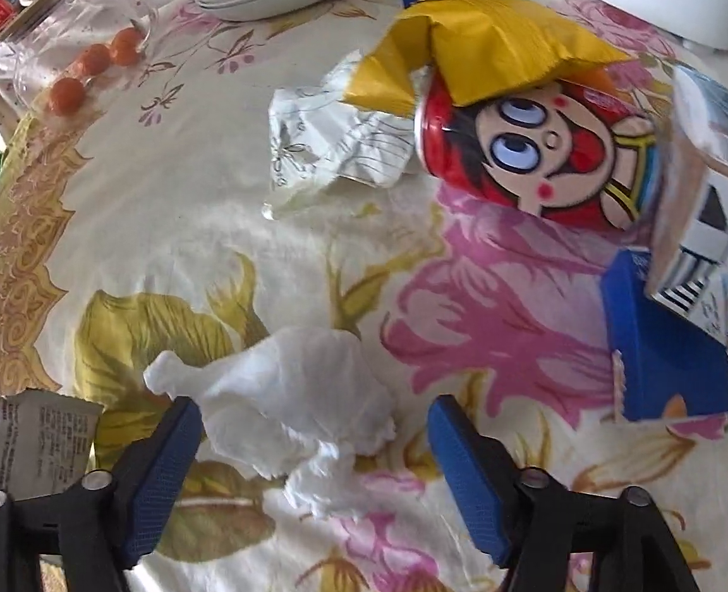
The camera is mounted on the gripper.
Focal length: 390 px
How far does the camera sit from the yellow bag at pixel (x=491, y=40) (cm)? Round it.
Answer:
approx. 11cm
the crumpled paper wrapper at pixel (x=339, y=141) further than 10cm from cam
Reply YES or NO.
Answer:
YES
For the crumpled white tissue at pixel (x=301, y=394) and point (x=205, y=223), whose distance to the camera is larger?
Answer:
point (x=205, y=223)
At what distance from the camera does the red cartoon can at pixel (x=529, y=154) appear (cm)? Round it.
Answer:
approx. 11cm
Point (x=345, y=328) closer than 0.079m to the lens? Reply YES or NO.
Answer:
NO
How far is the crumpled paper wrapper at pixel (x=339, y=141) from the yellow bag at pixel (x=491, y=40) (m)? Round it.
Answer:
approx. 0.07m
